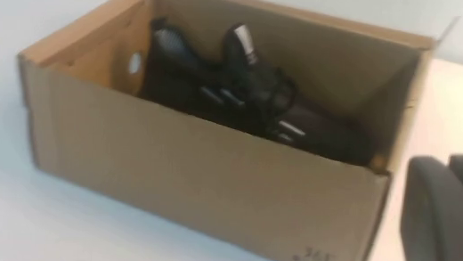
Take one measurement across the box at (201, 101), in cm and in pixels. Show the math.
Physical size: about 30.8 cm
Endpoints: (30, 46), (397, 165)
Size in pixels = sqrt((397 - 30)^2 + (165 - 46)^2) = 386 px
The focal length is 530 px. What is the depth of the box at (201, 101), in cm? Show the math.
Distance from the camera = focal length * physical size / size in pixels = 530 * 30.8 / 386 = 42.3 cm
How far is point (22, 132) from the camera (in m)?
0.566
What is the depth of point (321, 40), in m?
0.550
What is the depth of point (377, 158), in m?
0.511
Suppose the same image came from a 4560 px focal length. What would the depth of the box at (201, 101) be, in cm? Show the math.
Distance from the camera = focal length * physical size / size in pixels = 4560 * 30.8 / 386 = 363.9 cm
